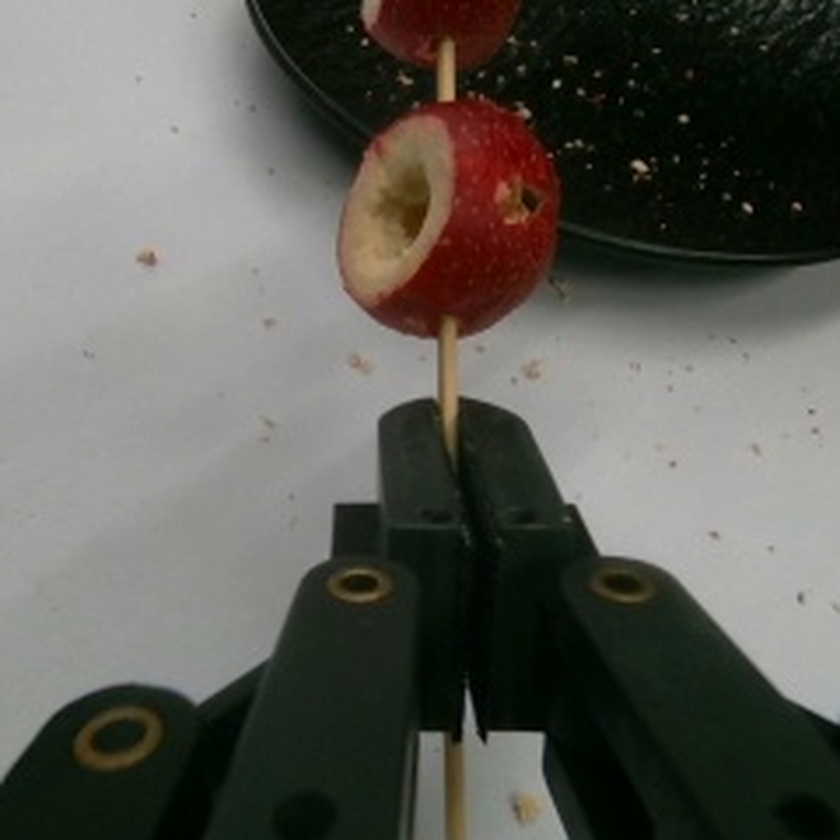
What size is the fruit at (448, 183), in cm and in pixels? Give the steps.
Physical size ≈ 2.3 cm
Opposite edges: (448, 103), (448, 316)
Size in pixels = 316 - 103 = 213 px
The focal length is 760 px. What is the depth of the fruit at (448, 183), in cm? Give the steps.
Distance = focal length * physical size / size in pixels = 760 * 2.3 / 213 = 8.2 cm
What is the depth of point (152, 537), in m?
0.134
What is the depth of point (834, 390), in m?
0.180
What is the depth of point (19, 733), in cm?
11.3
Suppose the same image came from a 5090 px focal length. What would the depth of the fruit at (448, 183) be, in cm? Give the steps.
Distance = focal length * physical size / size in pixels = 5090 * 2.3 / 213 = 55.0 cm
